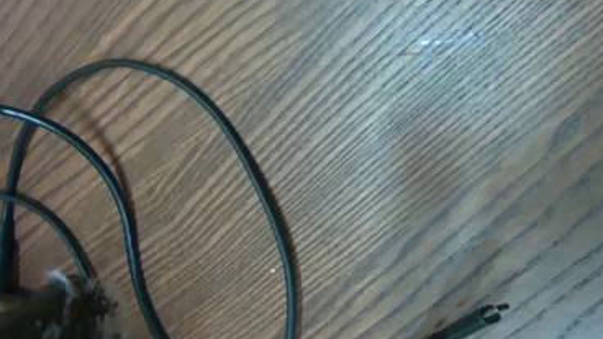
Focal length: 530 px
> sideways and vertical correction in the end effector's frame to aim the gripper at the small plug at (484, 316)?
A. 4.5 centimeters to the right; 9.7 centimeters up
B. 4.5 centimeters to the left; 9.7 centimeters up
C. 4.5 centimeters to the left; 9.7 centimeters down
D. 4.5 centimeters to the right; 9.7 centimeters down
D
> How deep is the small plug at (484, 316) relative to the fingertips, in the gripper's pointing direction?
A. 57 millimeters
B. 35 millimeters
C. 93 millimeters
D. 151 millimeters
C
